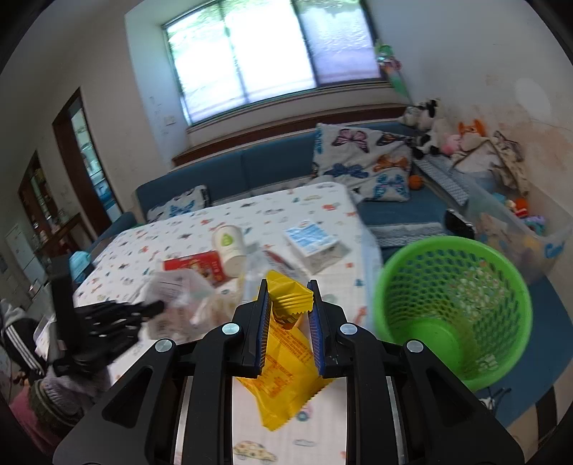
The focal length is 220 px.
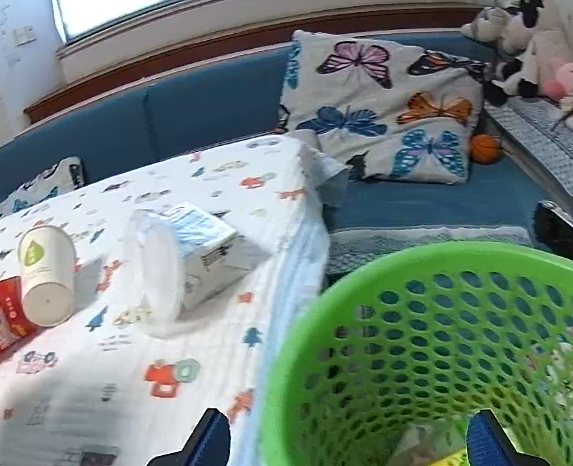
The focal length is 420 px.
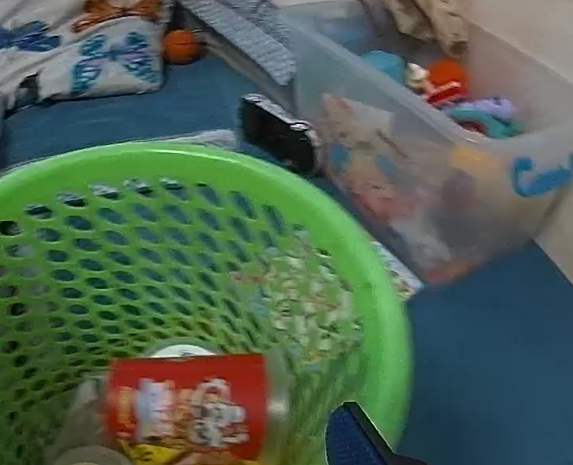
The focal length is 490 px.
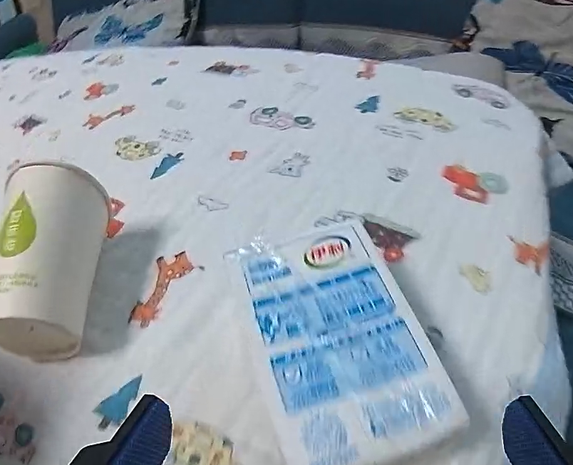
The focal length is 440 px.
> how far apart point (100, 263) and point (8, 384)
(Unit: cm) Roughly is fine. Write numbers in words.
Nine centimetres.
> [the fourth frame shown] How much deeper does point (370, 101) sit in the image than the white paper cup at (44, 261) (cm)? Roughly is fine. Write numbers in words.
Seventeen centimetres.
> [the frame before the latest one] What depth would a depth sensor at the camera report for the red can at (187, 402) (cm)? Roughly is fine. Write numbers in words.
Twenty-nine centimetres.
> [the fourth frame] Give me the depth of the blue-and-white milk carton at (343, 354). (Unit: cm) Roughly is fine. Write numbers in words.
Fifteen centimetres.
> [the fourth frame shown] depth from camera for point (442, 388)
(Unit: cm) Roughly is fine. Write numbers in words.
Fourteen centimetres.
